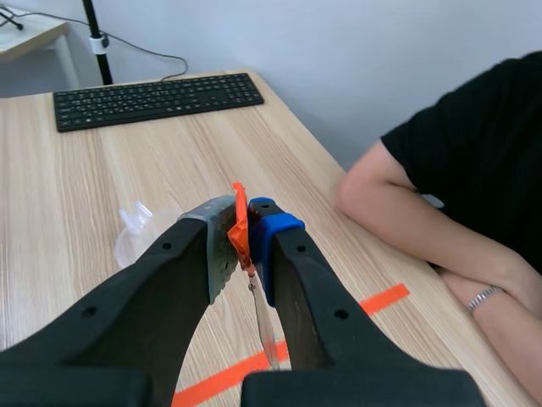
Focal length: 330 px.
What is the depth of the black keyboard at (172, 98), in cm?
67.0
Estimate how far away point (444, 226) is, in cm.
47.0
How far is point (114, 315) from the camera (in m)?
0.062
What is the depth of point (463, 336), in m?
0.439
